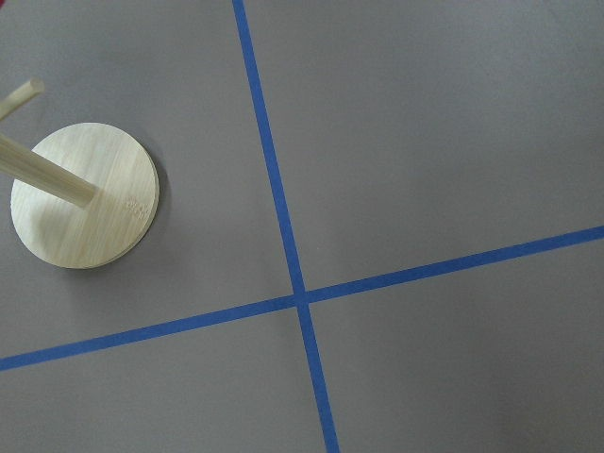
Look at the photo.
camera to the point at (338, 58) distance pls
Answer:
39.8 cm
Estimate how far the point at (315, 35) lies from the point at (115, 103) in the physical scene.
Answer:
19.3 cm
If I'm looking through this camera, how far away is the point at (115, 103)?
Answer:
40.0 cm
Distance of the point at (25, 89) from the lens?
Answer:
22.0 cm
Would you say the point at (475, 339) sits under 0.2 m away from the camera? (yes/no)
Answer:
no
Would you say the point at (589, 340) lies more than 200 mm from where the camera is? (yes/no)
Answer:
yes
